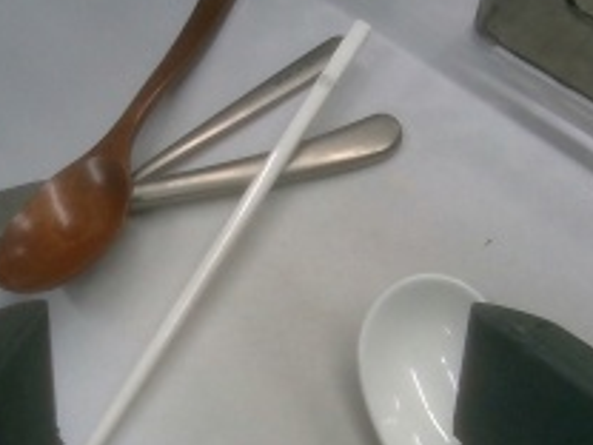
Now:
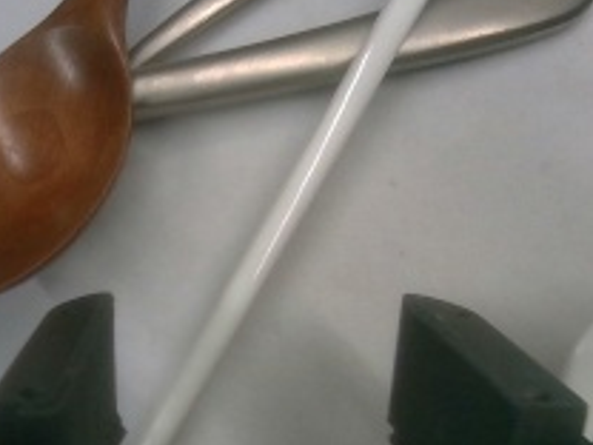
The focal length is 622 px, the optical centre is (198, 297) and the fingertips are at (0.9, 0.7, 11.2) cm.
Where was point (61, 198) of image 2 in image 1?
[86, 247]
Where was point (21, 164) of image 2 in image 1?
[67, 229]
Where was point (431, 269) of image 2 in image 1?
[304, 292]
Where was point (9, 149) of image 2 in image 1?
[62, 220]
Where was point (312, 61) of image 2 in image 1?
[238, 174]
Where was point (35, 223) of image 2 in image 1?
[73, 256]
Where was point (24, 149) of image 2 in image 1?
[69, 221]
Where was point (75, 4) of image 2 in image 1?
[103, 145]
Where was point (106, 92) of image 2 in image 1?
[116, 192]
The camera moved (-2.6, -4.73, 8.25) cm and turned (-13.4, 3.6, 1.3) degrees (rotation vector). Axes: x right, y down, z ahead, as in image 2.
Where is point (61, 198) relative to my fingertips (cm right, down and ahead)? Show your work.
In image 1: (86, 247)
Lens distortion: small
Without the rotation = (86, 247) rotated by (13.4, -3.6, -1.3) degrees = (36, 96)
Parallax in y = 96 - 198 = -102 px
Pixels from centre = 96 - 297 = -201 px
Depth = (focal length * move down - pixels from centre * move ahead) / parallax = (622 * (-4.73) - (-201) * 8.25) / (-102) = (-2942.06 - (-1658.25)) / (-102) = -1283.81 / (-102) = 12.6 cm
Right of the camera = (x - centre x) * depth / focal length = (61 - 198) * 12.6 / 622 = -2.8 cm
Down from the camera = (y - centre y) * depth / focal length = (198 - 297) * 12.6 / 622 = -2.0 cm
From the fingertips = (right, down, depth) - fingertips = (-2.8, -2.0, 12.6) - (0.9, 0.7, 11.2) = (-3.7, -2.7, 1.4) cm
Between the fingers? no
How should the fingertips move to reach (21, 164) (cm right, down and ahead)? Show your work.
In image 1: (67, 229)
Lens distortion: small
Without the rotation = (67, 229) rotated by (13.4, -3.6, -1.3) degrees = (14, 76)
Parallax in y = 76 - 164 = -88 px
Pixels from centre = 76 - 297 = -221 px
Depth = (focal length * move down - pixels from centre * move ahead) / parallax = (622 * (-4.73) - (-221) * 8.25) / (-88) = (-2942.06 - (-1823.25)) / (-88) = -1118.81 / (-88) = 12.7 cm
Right of the camera = (x - centre x) * depth / focal length = (21 - 198) * 12.7 / 622 = -3.6 cm
Down from the camera = (y - centre y) * depth / focal length = (164 - 297) * 12.7 / 622 = -2.7 cm
From the fingertips = (right, down, depth) - fingertips = (-3.6, -2.7, 12.7) - (0.9, 0.7, 11.2) = (-4.5, -3.4, 1.5) cm
Between the fingers? no
